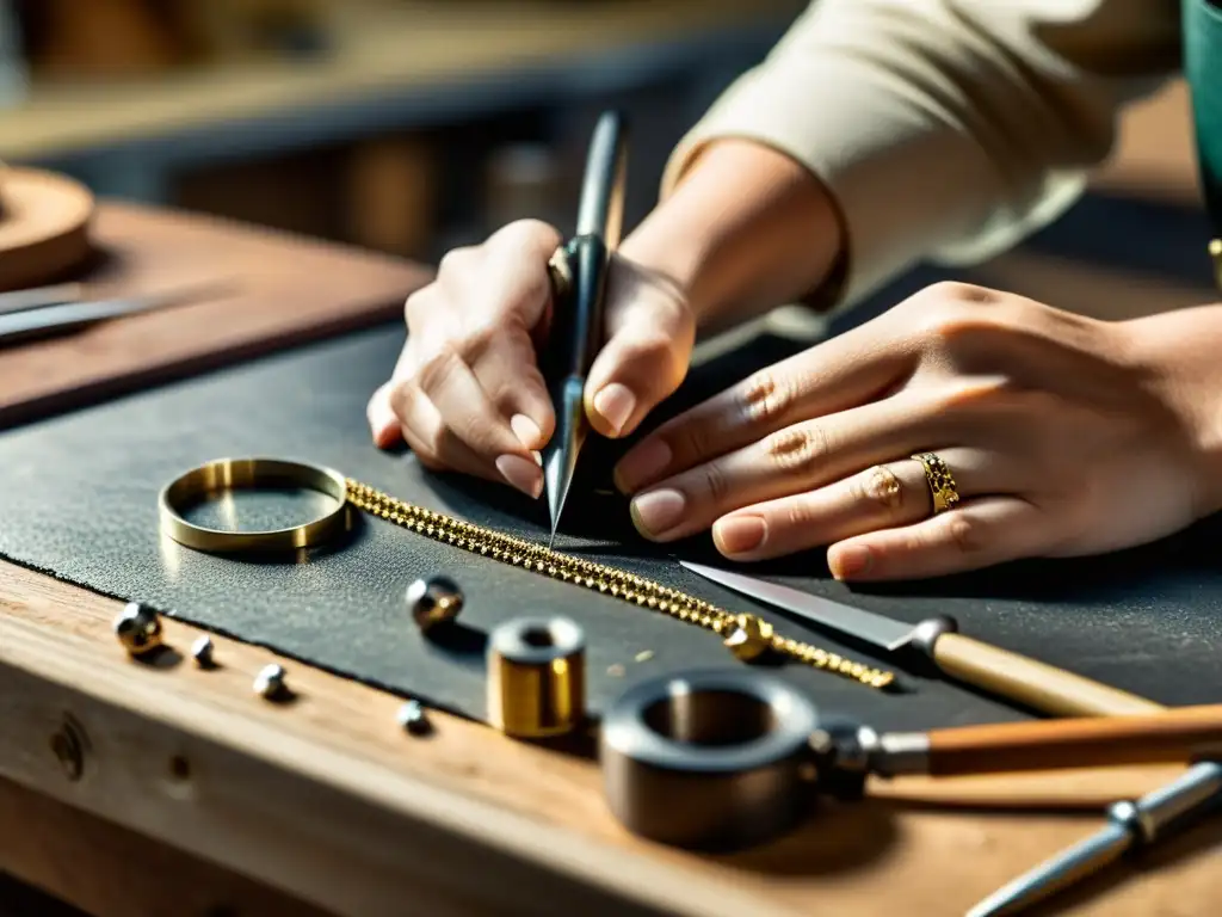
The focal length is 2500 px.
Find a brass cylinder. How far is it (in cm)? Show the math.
Location: (537, 677)
Edge pixels: (532, 737), (539, 617)
Span in the image = sqrt((539 - 532)^2 + (737 - 617)^2) = 120 px
Physical span: about 2.8 cm
Depth = focal length * physical span / span in the image = 2500 * 2.8 / 120 = 58.3 cm
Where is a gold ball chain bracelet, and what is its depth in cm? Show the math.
Location: (613, 586)
Edge pixels: (345, 482), (893, 683)
Span in the image = sqrt((893 - 345)^2 + (683 - 482)^2) = 584 px
Physical span: about 15.5 cm
Depth = focal length * physical span / span in the image = 2500 * 15.5 / 584 = 66.4 cm
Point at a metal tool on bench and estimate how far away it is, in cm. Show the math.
Location: (944, 650)
Edge pixels: (679, 561), (1156, 708)
Span in the image = sqrt((1156 - 679)^2 + (708 - 561)^2) = 499 px
Physical span: about 12.2 cm
Depth = focal length * physical span / span in the image = 2500 * 12.2 / 499 = 61.1 cm
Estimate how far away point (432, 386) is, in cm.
73.6
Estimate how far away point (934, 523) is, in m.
0.68
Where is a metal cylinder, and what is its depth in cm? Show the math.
Location: (709, 757)
Edge pixels: (604, 769), (807, 748)
Span in the image = sqrt((807 - 604)^2 + (769 - 748)^2) = 204 px
Physical span: about 4.5 cm
Depth = focal length * physical span / span in the image = 2500 * 4.5 / 204 = 55.1 cm
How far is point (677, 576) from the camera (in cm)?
67.2
